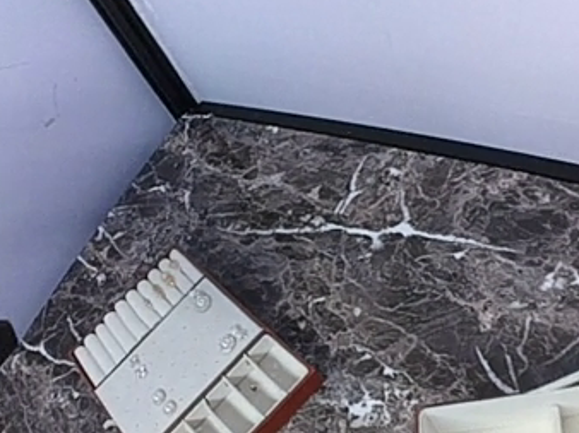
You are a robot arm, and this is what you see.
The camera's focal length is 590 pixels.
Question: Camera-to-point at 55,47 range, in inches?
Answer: 24.7 inches

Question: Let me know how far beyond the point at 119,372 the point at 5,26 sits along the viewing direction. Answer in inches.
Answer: 3.0 inches

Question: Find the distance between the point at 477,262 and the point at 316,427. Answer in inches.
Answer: 7.1 inches

